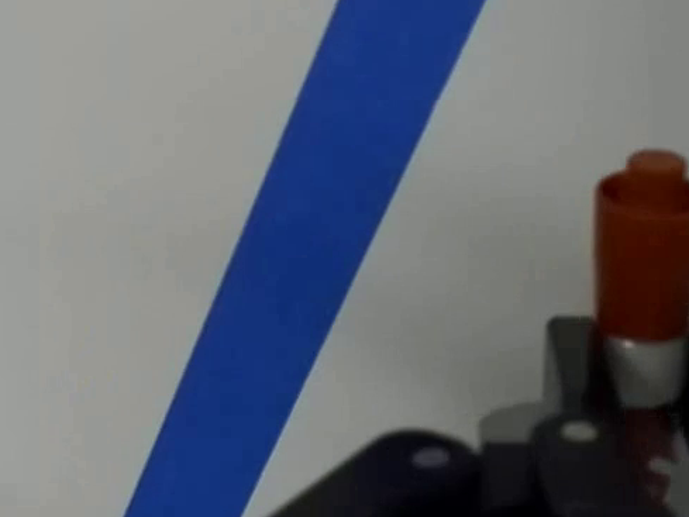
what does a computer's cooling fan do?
it moves air through the computer to carry heat away from its parts.

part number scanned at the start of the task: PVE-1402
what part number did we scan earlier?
the part number scanned was PVE-1402.

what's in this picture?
a wide blue strip runs diagonally across a pale surface, with an orange-capped marker on the right and dark gripper parts along the bottom.

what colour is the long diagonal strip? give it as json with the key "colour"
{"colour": "blue"}

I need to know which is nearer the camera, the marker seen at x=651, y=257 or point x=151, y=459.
the marker seen at x=651, y=257

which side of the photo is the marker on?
the right side

